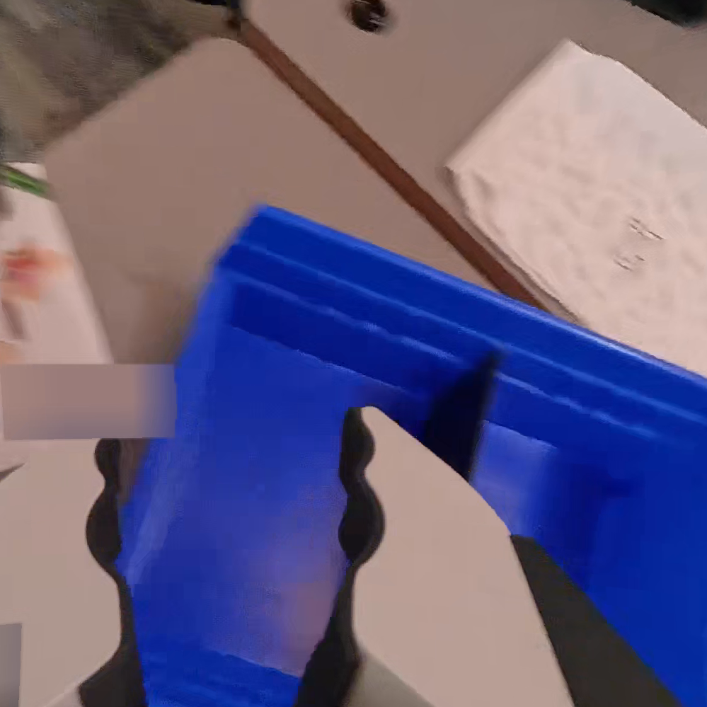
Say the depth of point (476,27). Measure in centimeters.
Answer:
It's about 50.1 cm away.
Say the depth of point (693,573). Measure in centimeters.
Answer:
It's about 31.7 cm away.
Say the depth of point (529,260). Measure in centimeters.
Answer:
It's about 43.0 cm away.
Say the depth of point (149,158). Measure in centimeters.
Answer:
It's about 38.0 cm away.
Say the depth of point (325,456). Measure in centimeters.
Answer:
It's about 34.0 cm away.
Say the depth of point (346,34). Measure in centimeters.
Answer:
It's about 45.6 cm away.
